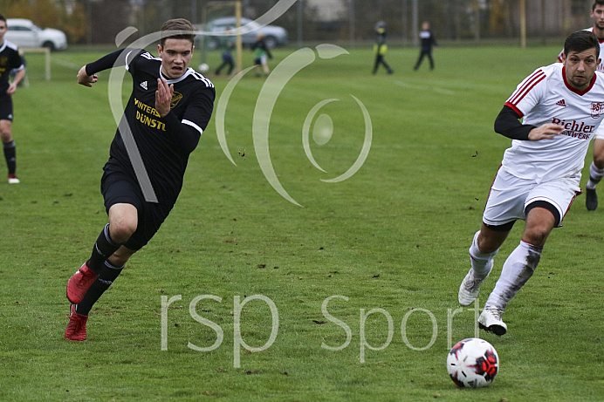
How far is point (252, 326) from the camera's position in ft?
44.3

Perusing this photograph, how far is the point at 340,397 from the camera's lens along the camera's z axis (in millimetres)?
10398

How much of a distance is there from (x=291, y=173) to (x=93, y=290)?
57.9 ft

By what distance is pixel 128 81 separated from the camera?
73.1 meters

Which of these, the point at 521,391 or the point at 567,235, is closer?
the point at 521,391

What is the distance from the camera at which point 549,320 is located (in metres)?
13.8

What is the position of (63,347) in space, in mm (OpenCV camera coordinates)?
(-1738, 1067, 12531)

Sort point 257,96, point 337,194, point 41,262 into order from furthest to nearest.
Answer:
point 257,96 → point 337,194 → point 41,262

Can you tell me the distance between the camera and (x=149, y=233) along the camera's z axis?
13.2 meters

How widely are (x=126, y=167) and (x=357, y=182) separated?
52.3 ft

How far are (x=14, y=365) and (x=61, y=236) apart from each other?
9.29 m

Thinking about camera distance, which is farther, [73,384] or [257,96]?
[257,96]

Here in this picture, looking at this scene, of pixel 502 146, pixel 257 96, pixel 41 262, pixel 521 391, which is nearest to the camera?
pixel 521 391

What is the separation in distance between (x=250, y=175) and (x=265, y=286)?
14588 mm

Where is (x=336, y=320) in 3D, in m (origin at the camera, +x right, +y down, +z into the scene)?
(0.28, 0.96, 13.79)

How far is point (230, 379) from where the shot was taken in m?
11.1

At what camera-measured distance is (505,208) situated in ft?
44.3

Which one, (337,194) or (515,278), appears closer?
(515,278)

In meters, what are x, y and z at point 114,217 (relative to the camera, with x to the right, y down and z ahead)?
(-1.34, 0.12, 12.34)

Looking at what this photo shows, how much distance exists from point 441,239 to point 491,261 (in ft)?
18.9

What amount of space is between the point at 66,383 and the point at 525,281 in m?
3.73

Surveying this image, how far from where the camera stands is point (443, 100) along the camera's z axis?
55.6 meters

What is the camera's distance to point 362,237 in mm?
20484
